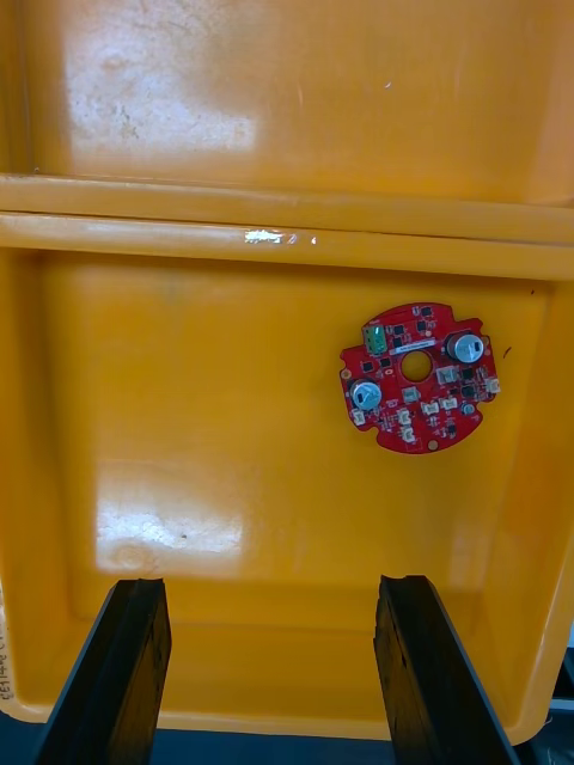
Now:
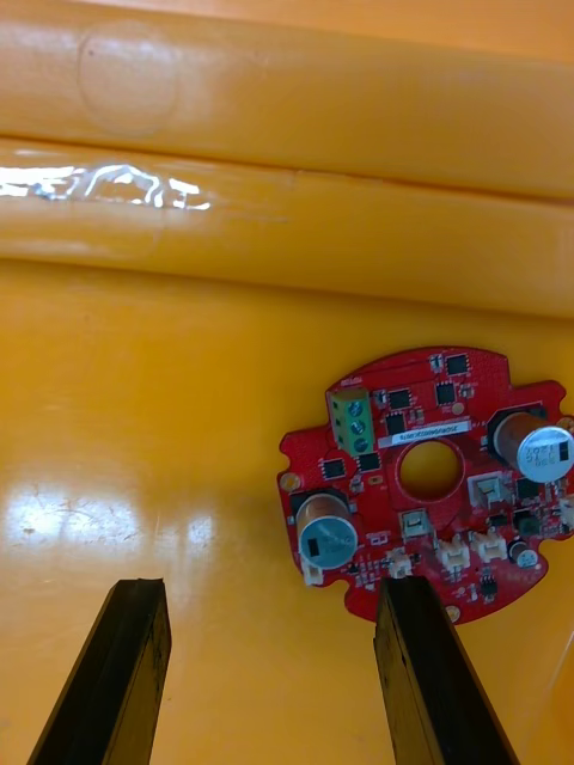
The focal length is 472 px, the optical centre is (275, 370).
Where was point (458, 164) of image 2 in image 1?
[403, 227]
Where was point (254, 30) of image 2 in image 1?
[342, 193]
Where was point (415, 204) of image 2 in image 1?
[391, 239]
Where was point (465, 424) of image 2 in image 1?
[432, 341]
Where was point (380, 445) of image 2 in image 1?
[390, 353]
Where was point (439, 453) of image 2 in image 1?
[420, 357]
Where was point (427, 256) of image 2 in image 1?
[396, 255]
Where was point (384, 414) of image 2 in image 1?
[391, 337]
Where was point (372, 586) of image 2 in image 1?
[390, 429]
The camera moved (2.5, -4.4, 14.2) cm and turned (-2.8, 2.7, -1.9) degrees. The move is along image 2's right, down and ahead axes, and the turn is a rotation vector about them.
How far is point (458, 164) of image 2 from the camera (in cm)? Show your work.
In image 1: (403, 227)
Lens distortion: small
With the camera's turn undone = (403, 227) rotated by (2.8, -2.7, 1.9) degrees = (386, 207)
Parallax in x = 386 - 458 = -72 px
Pixels from centre = 386 - 275 = 111 px
Depth = (focal length · move right - pixels from centre · move ahead) / parallax = (472 · 2.5 - 111 · 14.2) / (-72) = (1180 - 1576.2) / (-72) = -396.2 / (-72) = 5.5 cm
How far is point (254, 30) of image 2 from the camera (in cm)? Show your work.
In image 1: (342, 193)
Lens distortion: too large to triangulate
Depth ≈ 5.6 cm
